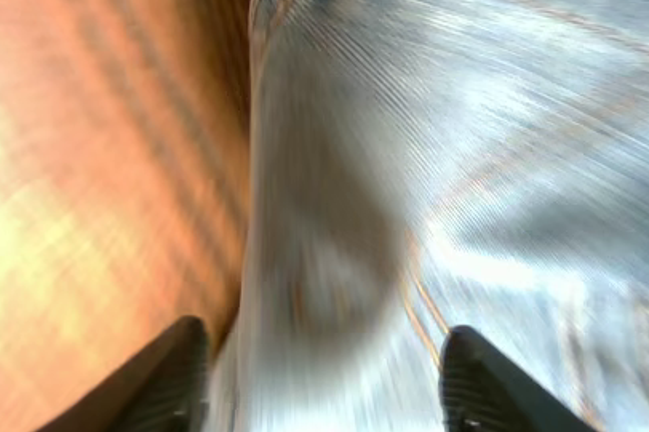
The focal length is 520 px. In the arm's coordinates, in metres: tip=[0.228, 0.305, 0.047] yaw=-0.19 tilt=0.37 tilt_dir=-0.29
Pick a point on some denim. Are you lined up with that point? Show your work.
Denim: at (545, 87)
Spot straight below the gripper: (248, 183)
Offset right in the image: about 0.095 m
Offset up in the image: about 0.019 m
Image right, in the arm's axes = (cos(yaw), sin(yaw)) = (cos(-0.19), sin(-0.19)) = (0.982, -0.189)
Image up, in the arm's axes = (-sin(yaw), cos(yaw)) = (0.189, 0.982)
Move = offset right * image right + offset up * image up = 0.095 * (0.982, -0.189) + 0.019 * (0.189, 0.982) = (0.097, 0.001) m
New position = tip + move = (0.228, 0.305) + (0.097, 0.001) = (0.325, 0.306) m
Length of the move = sqrt(0.097^2 + 0.001^2) = 0.097 m
Lined up (within 0.02 m)? 0.097 >= 0.02, so no
